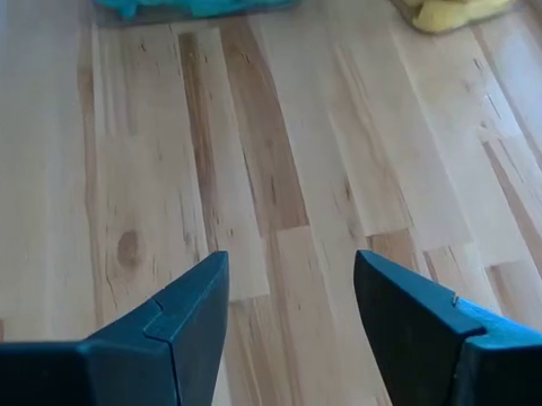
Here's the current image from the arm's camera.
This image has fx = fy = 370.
| true distance the surface at (359, 183) to the surface at (1, 171) | 32.0 centimetres |
| lens-to-surface at (250, 126) distance | 34.4 centimetres |
| the surface at (271, 293) depth from viewpoint | 29.1 centimetres |
| the surface at (99, 243) z-depth | 30.0 centimetres |
